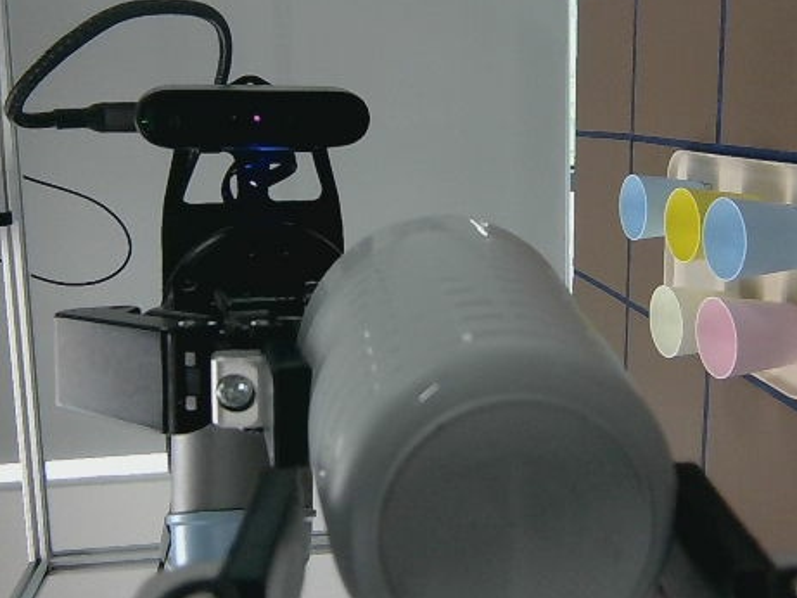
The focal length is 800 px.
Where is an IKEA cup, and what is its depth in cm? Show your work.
Pixel: (745, 334)
Edges: (753, 299), (753, 372)
Apparent span = 372 − 299 = 73 px
True span ≈ 6.6 cm
Distance from the camera = focal length × true span ÷ apparent span = 800 × 6.6 ÷ 73 = 72.3 cm
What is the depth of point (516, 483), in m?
0.120
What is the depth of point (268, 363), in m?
0.167
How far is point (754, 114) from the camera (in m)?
0.824
